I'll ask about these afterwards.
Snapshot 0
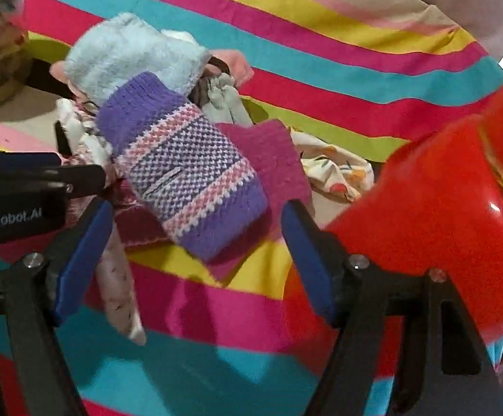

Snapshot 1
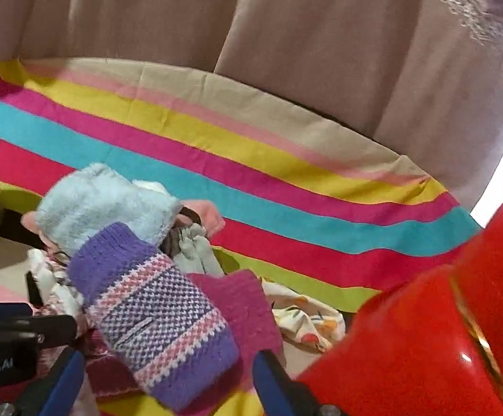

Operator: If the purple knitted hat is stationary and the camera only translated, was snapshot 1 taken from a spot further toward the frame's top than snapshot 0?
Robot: Yes
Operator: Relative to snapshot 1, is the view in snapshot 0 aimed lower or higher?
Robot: Lower
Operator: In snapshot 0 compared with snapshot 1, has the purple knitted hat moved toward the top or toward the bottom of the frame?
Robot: Toward the top
